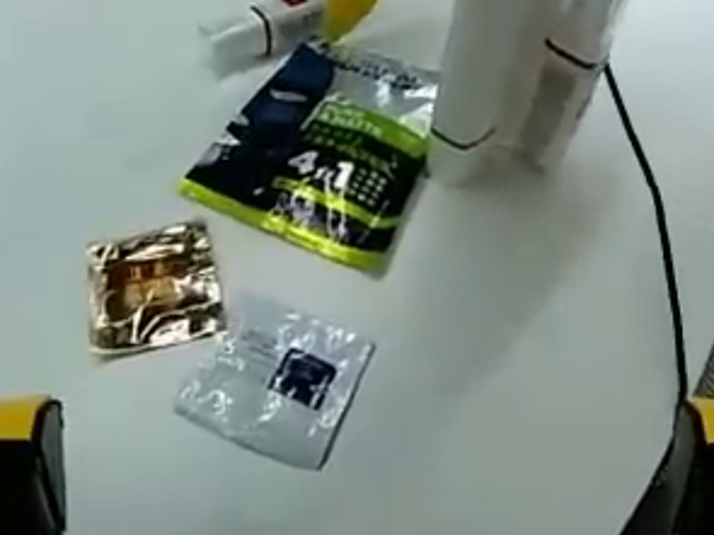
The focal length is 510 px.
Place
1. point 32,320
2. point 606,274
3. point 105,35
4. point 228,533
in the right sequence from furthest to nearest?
1. point 105,35
2. point 606,274
3. point 32,320
4. point 228,533

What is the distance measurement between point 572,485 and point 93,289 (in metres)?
0.231

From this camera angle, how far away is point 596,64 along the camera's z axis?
208mm

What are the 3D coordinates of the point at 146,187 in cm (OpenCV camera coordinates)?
(-11.4, -4.0, 25.8)

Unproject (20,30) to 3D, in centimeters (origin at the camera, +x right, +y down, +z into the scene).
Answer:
(-29.6, -18.9, 33.7)

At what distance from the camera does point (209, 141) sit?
0.913 feet

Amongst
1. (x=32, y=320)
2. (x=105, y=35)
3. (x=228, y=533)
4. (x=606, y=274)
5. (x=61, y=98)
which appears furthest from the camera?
(x=105, y=35)

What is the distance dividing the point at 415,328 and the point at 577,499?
106mm

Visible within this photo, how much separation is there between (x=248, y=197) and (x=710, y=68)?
1.405ft

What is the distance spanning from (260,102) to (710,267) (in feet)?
0.952

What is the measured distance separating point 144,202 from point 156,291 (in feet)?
0.184

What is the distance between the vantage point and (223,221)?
0.824 feet

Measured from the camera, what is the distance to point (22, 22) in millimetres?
345

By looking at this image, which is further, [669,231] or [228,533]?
[669,231]

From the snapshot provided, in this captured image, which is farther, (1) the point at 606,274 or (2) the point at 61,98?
(2) the point at 61,98

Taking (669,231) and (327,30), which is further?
(327,30)

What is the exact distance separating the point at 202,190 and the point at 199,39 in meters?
0.148

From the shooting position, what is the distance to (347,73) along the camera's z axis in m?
0.313

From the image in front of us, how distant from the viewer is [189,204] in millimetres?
254

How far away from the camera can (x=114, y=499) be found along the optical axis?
0.175 metres

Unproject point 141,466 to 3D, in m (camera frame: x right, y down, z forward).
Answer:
(-0.086, 0.083, 0.184)

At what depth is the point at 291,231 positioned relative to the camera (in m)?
0.247

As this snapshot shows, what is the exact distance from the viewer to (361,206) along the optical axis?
0.842 ft
